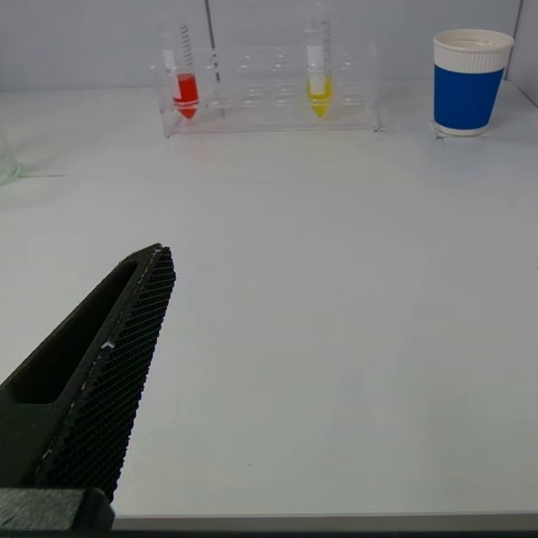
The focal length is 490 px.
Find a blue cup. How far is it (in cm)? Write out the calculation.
Pixel: (470, 49)
Edges: (434, 82), (500, 82)
Size in the image = 500 - 434 = 66 px
Actual size: about 6.4 cm
Distance = focal length * actual size / size in the image = 490 * 6.4 / 66 = 47.5 cm
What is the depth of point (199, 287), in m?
0.33
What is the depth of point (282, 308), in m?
0.31
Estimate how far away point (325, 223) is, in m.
0.39
